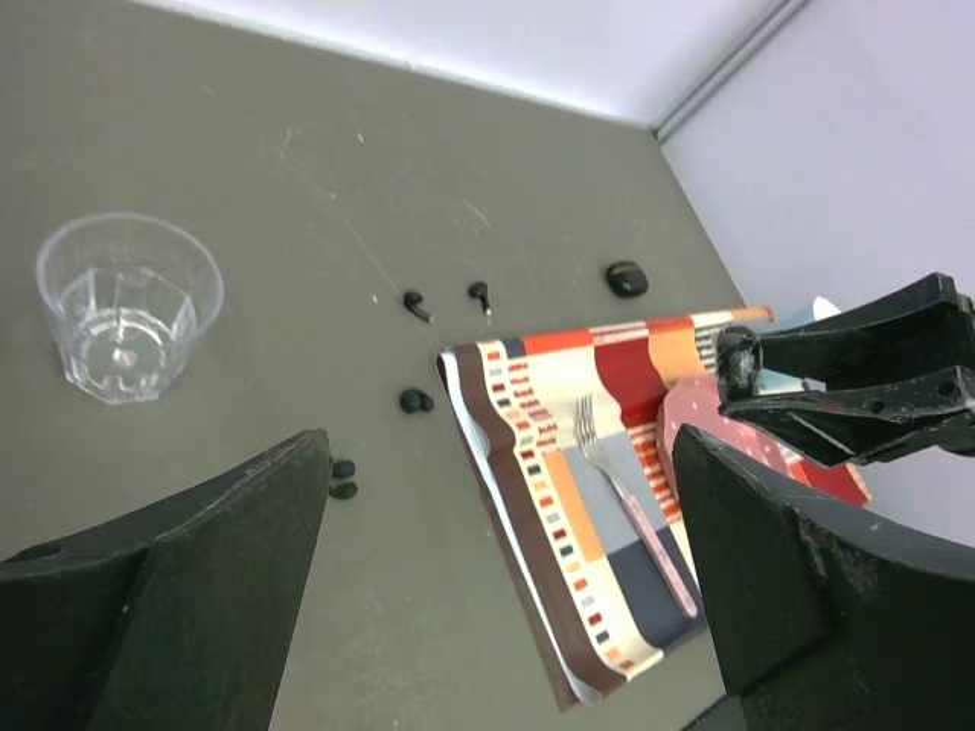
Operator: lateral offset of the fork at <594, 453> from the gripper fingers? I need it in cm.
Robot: Right: 8.9 centimetres.
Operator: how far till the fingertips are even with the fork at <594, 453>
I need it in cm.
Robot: 21.2 centimetres.
